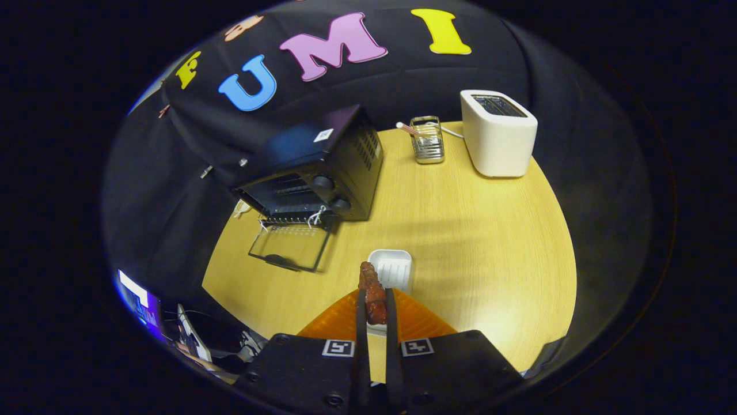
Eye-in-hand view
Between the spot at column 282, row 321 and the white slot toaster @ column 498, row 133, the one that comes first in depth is the white slot toaster @ column 498, row 133.
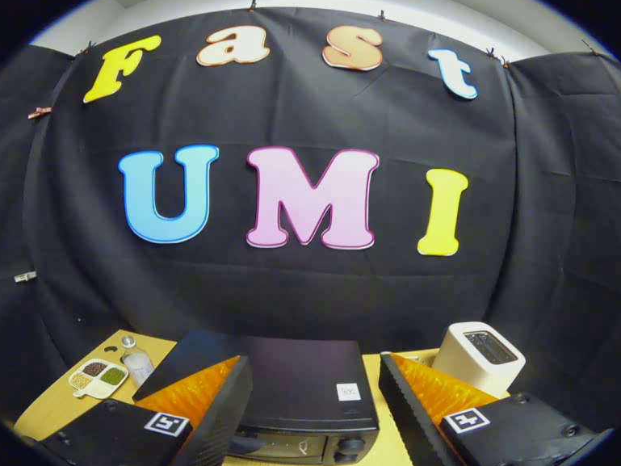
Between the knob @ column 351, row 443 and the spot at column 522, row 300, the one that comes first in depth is the knob @ column 351, row 443.
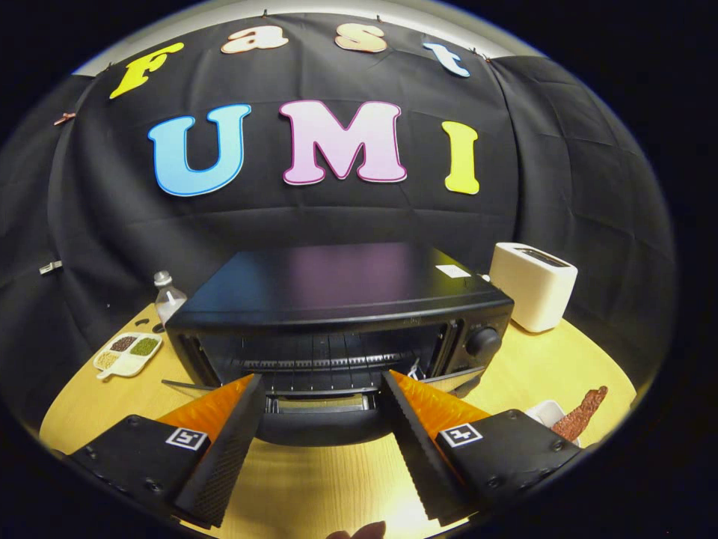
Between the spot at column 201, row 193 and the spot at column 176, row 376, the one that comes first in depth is the spot at column 176, row 376.
